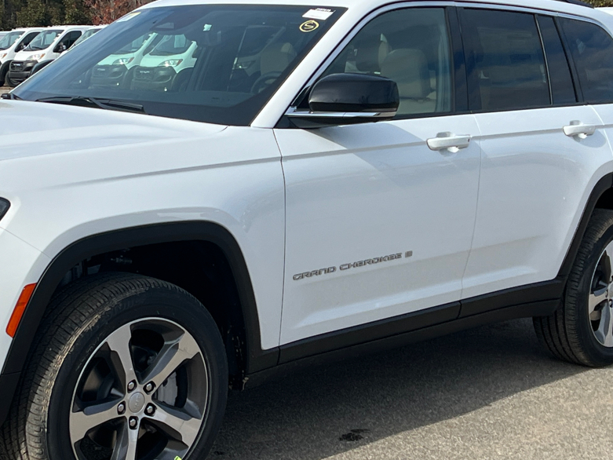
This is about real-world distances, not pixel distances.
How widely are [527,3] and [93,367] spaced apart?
2945mm

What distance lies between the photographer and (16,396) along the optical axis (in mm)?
3118

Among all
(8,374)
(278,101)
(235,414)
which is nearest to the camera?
(8,374)

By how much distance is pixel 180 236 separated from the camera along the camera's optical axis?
11.0ft

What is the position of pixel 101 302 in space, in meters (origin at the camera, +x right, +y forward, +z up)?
(-0.65, 3.21, -0.23)

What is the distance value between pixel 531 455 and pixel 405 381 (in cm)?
101

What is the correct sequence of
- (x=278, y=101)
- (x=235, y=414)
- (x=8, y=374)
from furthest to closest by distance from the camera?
(x=235, y=414) → (x=278, y=101) → (x=8, y=374)

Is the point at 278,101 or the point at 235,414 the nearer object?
the point at 278,101

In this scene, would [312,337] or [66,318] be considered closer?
[66,318]

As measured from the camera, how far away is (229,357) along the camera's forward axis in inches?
152

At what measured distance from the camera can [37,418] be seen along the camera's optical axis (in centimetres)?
311

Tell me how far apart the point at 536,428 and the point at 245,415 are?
126 cm

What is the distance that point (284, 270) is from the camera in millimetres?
3728

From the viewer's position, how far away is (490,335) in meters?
6.10

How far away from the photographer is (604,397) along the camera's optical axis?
16.5 feet

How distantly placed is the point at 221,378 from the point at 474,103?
1.81 m

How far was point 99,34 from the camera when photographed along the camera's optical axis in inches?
192

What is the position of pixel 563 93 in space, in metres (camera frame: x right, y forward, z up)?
(1.26, 5.16, 0.67)

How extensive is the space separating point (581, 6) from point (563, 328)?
1706 millimetres

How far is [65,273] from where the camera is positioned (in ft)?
10.2

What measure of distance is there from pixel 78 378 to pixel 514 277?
2374mm

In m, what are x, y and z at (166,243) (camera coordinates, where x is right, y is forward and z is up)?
(-0.48, 3.50, -0.05)
